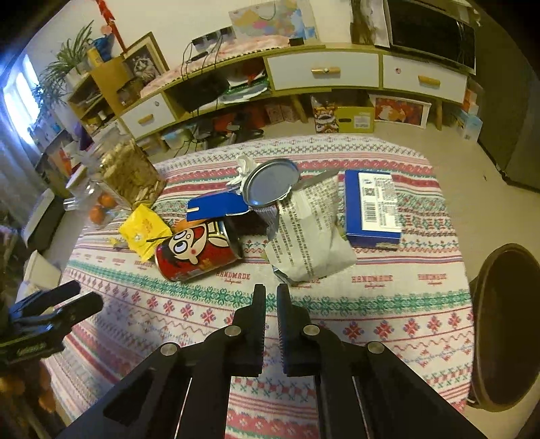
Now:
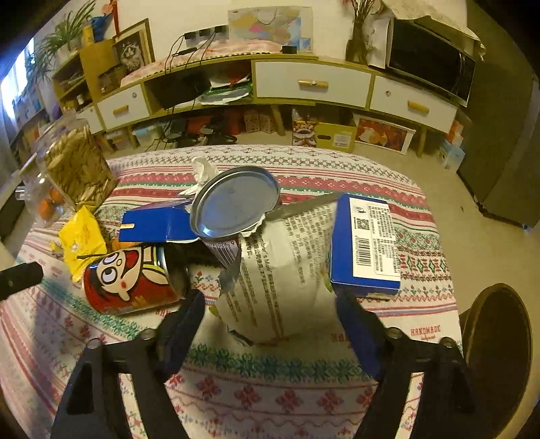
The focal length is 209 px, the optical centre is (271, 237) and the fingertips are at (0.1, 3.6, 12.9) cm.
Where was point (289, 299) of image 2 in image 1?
[313, 242]
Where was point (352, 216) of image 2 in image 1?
[361, 186]
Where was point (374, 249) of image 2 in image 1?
[378, 209]
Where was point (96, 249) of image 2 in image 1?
[161, 233]
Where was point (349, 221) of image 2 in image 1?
[358, 190]
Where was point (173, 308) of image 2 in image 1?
[230, 268]
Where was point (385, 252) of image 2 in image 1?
[388, 211]
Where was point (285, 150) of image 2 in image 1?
[307, 140]
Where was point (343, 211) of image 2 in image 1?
[353, 183]
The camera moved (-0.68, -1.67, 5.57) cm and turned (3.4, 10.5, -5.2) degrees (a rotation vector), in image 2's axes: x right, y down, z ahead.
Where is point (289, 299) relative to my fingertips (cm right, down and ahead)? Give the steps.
Match in image 1: (313, 242)
Lens distortion: small
Without the rotation = (313, 242) rotated by (-3.4, -10.5, 5.2) degrees = (273, 256)
Parallax in y = 256 - 299 = -43 px
Pixels from centre = 256 - 237 = 19 px
Depth = (focal length * move down - pixels from centre * move ahead) / parallax = (209 * (-1.67) - 19 * 5.57) / (-43) = (-349.03 - 105.83) / (-43) = -454.86 / (-43) = 10.6 cm
Right of the camera = (x - centre x) * depth / focal length = (289 - 271) * 10.6 / 209 = 0.9 cm
Down from the camera = (y - centre y) * depth / focal length = (299 - 237) * 10.6 / 209 = 3.1 cm
Offset = (right, down, depth) - fingertips = (0.9, 3.1, 10.6) - (0.1, 3.6, 12.9) = (0.8, -0.5, -2.3) cm
Between the fingers? yes
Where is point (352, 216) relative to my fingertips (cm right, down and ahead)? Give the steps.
Match in image 1: (361, 186)
Lens distortion: too large to triangulate
Estimated depth: about 16.3 cm
Right of the camera: about 6.8 cm
Down from the camera: about -1.7 cm
Offset = (right, down, depth) - fingertips = (6.8, -1.7, 16.3) - (0.1, 3.6, 12.9) = (6.7, -5.3, 3.4) cm
Between the fingers? no
